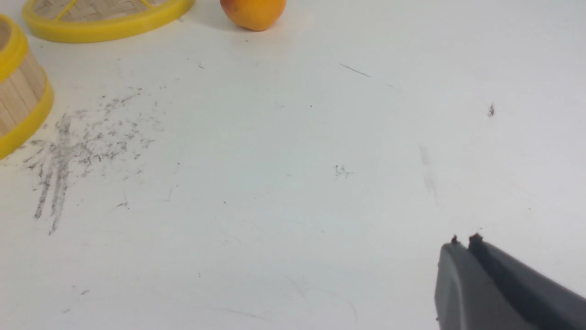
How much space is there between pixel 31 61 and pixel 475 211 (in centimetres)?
39.4

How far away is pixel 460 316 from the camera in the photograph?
0.08 metres

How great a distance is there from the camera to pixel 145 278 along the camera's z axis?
25.5 cm

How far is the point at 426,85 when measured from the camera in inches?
15.42

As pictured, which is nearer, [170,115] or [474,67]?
[170,115]

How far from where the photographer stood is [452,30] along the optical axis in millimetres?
469

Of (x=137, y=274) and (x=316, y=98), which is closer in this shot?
(x=137, y=274)

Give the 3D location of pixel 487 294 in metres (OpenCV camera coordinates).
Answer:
(0.038, 0.025, 0.086)

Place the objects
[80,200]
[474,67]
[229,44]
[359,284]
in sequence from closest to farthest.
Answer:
[359,284]
[80,200]
[474,67]
[229,44]

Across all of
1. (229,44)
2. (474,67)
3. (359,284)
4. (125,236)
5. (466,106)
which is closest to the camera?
(359,284)

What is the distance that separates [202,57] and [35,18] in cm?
22.5

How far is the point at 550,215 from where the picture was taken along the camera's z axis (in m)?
0.27

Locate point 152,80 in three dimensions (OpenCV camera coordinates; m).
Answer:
(-0.152, -0.094, 0.426)

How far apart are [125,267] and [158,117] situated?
161 mm

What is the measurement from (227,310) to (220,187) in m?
0.10

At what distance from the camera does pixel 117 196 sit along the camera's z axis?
307mm

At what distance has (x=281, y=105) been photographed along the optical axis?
0.38 meters

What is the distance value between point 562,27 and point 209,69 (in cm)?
39.0

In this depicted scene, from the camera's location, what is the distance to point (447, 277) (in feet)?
0.31

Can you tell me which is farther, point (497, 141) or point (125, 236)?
point (497, 141)

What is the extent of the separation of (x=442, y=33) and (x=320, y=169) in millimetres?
256

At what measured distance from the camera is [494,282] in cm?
9.0

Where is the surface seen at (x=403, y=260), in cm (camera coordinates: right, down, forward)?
(6.2, 5.4, 25.4)
